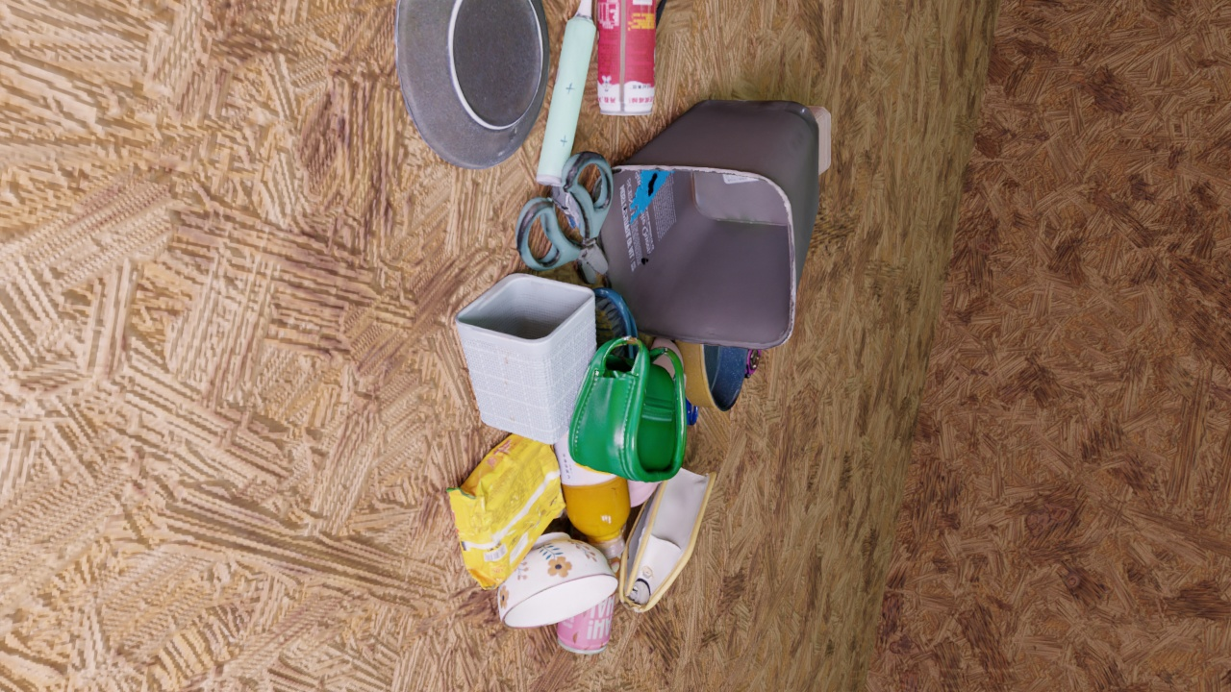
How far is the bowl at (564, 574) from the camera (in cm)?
83.5
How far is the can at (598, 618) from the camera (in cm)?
93.2
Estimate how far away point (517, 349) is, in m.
0.70
